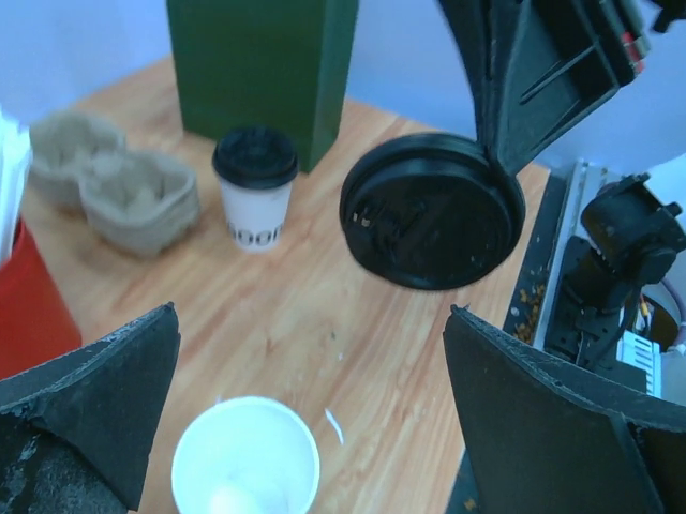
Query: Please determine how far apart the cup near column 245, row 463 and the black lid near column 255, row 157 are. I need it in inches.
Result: The cup near column 245, row 463 and the black lid near column 255, row 157 are 11.4 inches apart.
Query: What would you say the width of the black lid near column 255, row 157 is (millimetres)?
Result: A gripper closing on the black lid near column 255, row 157 needs an opening of about 84 millimetres.
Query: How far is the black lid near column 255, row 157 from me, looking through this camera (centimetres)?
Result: The z-distance from the camera to the black lid near column 255, row 157 is 47.3 centimetres.
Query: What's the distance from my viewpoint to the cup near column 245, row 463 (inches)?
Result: The range from the camera to the cup near column 245, row 463 is 12.8 inches.
